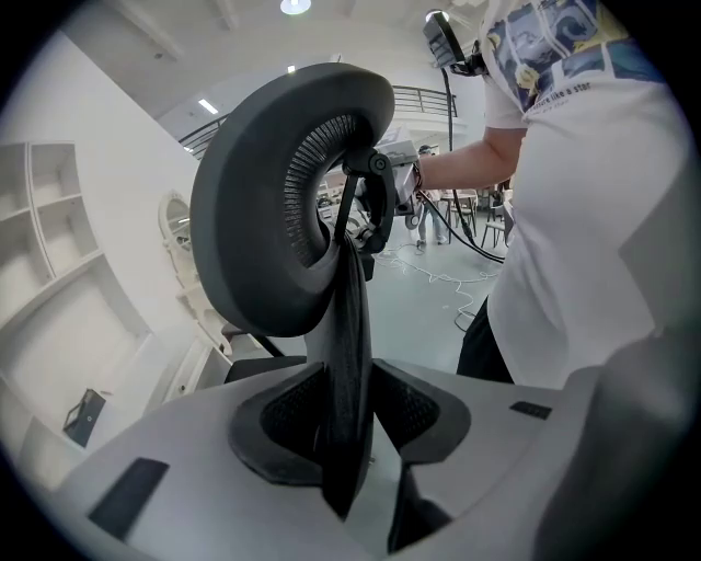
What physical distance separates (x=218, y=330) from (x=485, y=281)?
2.71m

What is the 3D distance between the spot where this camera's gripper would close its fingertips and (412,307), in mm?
1435

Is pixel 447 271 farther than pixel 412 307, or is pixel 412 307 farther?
pixel 447 271

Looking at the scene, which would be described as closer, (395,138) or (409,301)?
(395,138)

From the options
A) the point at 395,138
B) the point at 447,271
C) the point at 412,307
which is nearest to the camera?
the point at 395,138

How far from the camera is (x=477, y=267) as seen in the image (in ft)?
5.42

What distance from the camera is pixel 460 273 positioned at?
5.403 ft

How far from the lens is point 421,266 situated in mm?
1947

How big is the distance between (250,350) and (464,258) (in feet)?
8.79

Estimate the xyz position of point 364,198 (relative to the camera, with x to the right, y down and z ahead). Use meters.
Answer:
(0.020, -0.104, 0.200)

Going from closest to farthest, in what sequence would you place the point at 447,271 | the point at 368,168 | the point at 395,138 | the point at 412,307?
the point at 368,168 < the point at 395,138 < the point at 412,307 < the point at 447,271

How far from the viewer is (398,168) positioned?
0.739ft

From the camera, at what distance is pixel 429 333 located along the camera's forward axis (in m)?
1.14

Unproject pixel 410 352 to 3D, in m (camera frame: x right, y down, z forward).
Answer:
(0.433, 0.520, 1.073)

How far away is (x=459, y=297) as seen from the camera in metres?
1.35

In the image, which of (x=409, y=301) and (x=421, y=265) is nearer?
(x=409, y=301)

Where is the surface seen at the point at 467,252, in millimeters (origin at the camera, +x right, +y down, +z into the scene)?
(1640, -369, 1992)

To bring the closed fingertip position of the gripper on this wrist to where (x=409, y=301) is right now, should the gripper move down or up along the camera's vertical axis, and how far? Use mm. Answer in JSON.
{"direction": "down", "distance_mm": 161}

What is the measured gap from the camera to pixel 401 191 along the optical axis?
19.4cm

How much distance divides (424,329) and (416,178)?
47.03 inches

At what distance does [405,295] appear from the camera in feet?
5.18

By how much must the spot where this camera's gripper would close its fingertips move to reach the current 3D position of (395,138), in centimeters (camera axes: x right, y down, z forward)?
(7.0, -28.7, 10.9)

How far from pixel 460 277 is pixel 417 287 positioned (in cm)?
50.6

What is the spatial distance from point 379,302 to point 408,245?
4.608 ft

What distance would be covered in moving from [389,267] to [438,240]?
3.560 ft

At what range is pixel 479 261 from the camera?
5.729ft
